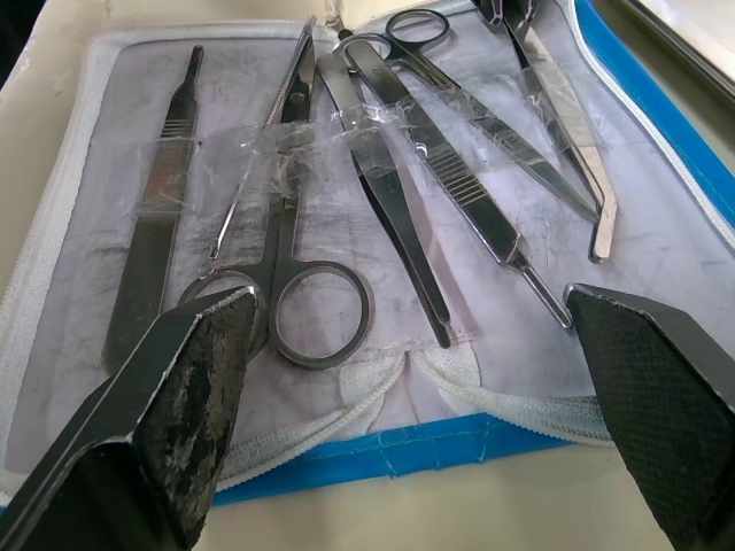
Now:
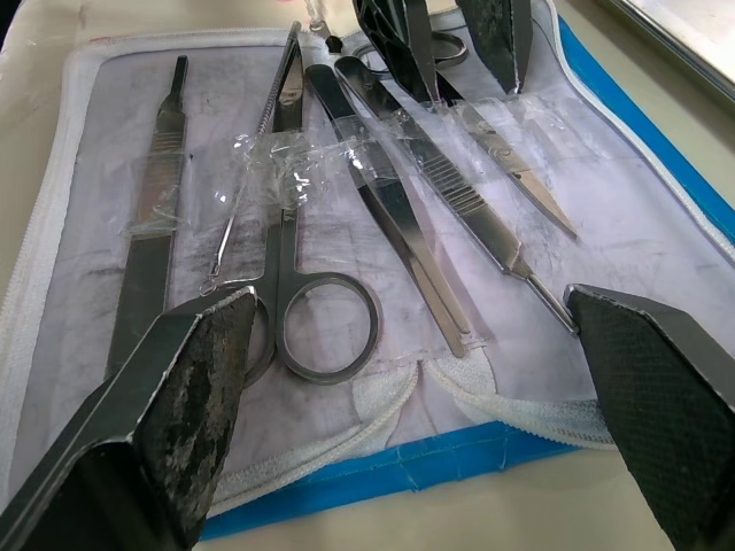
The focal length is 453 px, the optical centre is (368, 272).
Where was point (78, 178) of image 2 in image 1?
[91, 160]
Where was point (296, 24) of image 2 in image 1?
[312, 18]
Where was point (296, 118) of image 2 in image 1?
[304, 110]
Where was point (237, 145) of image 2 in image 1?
[244, 133]
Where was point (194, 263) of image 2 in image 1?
[196, 246]
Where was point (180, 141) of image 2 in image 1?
[190, 128]
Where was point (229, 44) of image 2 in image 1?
[244, 35]
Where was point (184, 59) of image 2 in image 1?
[200, 48]
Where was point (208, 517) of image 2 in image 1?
hidden
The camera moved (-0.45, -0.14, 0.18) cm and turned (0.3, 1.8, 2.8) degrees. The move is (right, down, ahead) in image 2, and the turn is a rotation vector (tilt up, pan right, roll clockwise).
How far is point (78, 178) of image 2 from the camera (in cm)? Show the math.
Match in image 1: (91, 160)
Lens distortion: small
Without the rotation = (91, 160) rotated by (-0.3, -1.8, -2.8) degrees = (66, 175)
Parallax in x = 66 - 78 = -12 px
Pixels from centre = 66 - 368 = -302 px
Depth = (focal length × move right - pixels from centre × move ahead) / parallax = (453 × (-0.45) - (-302) × 0.18) / (-12) = (-203.85 - (-54.36)) / (-12) = -149.49 / (-12) = 12.5 cm
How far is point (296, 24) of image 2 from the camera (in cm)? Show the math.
Match in image 1: (312, 18)
Lens distortion: small
Without the rotation = (312, 18) rotated by (-0.3, -1.8, -2.8) degrees = (285, 23)
Parallax in x = 285 - 296 = -11 px
Pixels from centre = 285 - 368 = -83 px
Depth = (focal length × move right - pixels from centre × move ahead) / parallax = (453 × (-0.45) - (-83) × 0.18) / (-11) = (-203.85 - (-14.94)) / (-11) = -188.91 / (-11) = 17.2 cm
